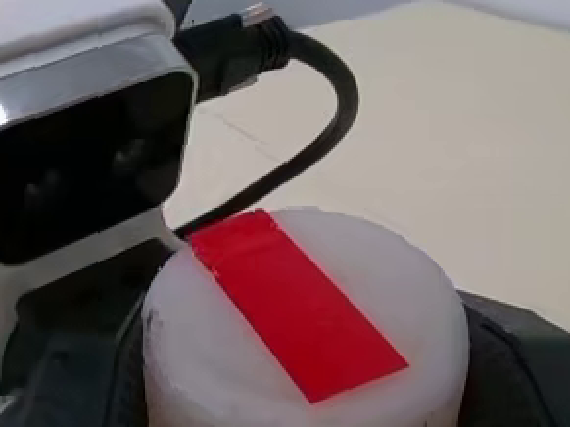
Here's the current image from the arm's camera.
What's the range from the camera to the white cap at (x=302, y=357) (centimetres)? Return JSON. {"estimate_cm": 8.4}
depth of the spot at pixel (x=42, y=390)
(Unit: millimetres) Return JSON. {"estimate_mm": 71}
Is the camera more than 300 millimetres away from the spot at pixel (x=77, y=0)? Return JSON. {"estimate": false}
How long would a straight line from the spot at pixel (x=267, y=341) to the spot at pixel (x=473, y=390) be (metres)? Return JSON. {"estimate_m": 0.023}
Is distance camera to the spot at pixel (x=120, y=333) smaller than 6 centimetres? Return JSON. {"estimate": false}
